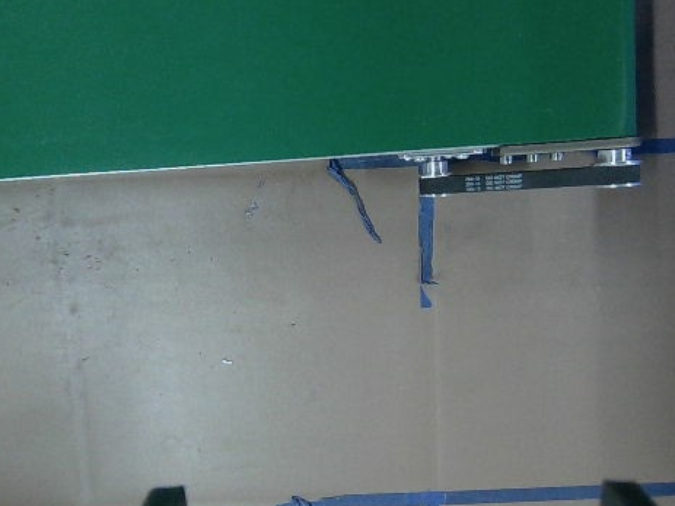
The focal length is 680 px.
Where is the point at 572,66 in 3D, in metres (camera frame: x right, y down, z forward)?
(0.129, -0.103, 0.374)

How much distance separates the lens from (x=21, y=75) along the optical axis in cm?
38.2

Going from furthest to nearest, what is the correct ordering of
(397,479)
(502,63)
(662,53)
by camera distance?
1. (397,479)
2. (662,53)
3. (502,63)

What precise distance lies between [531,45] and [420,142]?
80 mm

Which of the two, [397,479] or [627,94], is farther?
[397,479]

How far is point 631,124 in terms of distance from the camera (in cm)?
37.7

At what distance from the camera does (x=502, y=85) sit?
1.233 feet

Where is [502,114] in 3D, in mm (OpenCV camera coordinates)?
(91, -77, 377)

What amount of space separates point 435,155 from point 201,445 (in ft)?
0.86

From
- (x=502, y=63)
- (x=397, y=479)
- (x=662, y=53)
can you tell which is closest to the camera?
(x=502, y=63)

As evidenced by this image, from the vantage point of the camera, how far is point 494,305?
1.518 ft

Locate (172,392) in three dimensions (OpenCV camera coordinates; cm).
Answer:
(-11.5, 9.8, 47.5)

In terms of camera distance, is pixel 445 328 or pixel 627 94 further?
pixel 445 328

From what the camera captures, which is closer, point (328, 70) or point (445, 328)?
point (328, 70)

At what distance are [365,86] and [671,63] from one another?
0.21 metres

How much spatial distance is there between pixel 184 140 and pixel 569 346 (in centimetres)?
28.8

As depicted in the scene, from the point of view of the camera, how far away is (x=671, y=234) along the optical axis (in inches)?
17.87

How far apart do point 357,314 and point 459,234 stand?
8.8 centimetres

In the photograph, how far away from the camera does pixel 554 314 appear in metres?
0.46

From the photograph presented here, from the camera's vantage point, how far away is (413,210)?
0.46m

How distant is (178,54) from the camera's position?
379mm

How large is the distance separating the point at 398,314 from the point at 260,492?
162 millimetres

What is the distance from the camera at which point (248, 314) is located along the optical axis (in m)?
0.47
